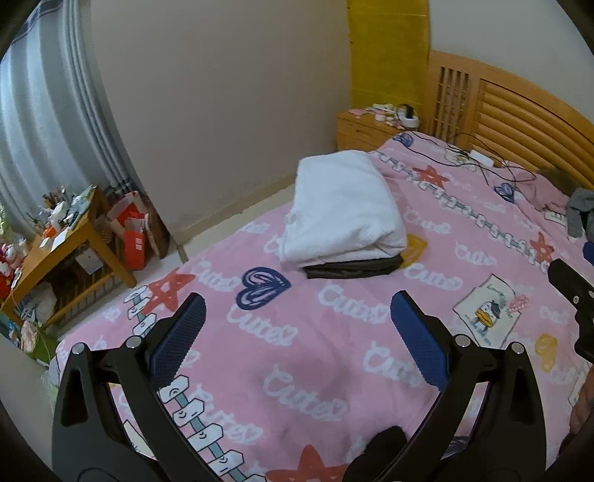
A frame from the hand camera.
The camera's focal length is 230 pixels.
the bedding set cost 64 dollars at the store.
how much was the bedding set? 64 dollars
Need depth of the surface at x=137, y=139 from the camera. As far as I can tell, the surface at x=137, y=139 is 80.0 cm from the camera.
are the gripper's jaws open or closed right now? the gripper is open.
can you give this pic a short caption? folded white fabric on a pink bed
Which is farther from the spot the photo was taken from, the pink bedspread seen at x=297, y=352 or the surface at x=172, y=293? Of the pink bedspread seen at x=297, y=352 and the surface at x=172, y=293, the more distant from the viewpoint is the surface at x=172, y=293.
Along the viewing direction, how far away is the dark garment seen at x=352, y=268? The dark garment seen at x=352, y=268 is at a depth of 46.5 cm.
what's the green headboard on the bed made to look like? it's not green, it's a light wood-brown with slats
